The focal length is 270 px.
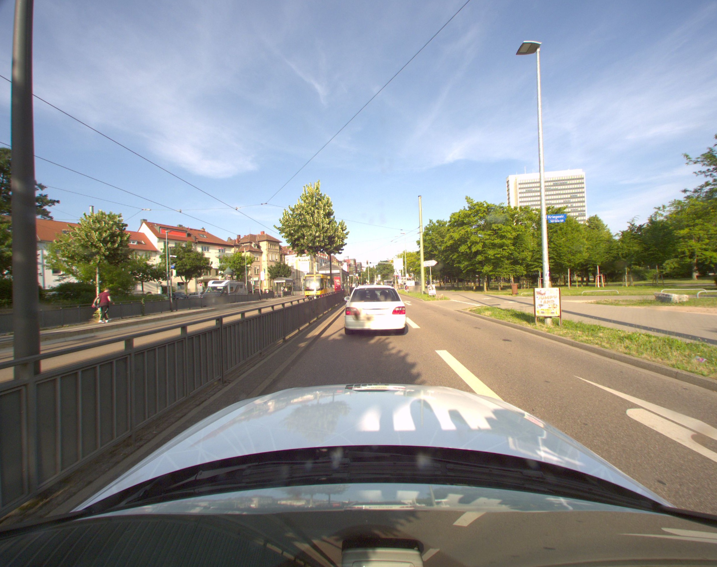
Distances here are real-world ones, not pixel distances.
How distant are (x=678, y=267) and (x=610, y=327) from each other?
64282mm

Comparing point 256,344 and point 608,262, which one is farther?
point 608,262

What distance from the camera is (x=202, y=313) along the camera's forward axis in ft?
58.7

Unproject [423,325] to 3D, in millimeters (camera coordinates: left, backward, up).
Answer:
(-2094, -9352, -1497)

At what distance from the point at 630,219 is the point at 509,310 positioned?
28.0 metres

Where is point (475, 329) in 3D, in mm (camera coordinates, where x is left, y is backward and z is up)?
(-3435, -8220, -1443)

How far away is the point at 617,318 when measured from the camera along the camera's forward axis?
28.2 feet

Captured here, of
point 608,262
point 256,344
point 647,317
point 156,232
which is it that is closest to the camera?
point 256,344

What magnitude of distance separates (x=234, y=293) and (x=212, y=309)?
43.6 feet

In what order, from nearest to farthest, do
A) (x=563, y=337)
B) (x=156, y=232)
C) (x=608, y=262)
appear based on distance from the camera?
(x=563, y=337), (x=608, y=262), (x=156, y=232)

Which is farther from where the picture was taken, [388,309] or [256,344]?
[388,309]

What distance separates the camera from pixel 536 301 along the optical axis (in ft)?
28.8

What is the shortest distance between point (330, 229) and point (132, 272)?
3303 cm

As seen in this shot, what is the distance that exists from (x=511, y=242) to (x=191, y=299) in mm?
28261

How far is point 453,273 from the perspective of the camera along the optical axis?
39344mm

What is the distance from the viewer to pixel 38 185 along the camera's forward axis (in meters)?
1.84

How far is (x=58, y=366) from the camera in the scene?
622cm

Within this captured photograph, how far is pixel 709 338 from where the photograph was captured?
5.72 metres

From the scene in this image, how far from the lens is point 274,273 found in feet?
239

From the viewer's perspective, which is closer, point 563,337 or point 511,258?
point 563,337

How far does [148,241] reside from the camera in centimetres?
5574

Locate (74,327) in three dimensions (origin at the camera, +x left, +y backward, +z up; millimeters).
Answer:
(12625, -11708, -1955)

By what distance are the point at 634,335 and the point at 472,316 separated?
223 inches
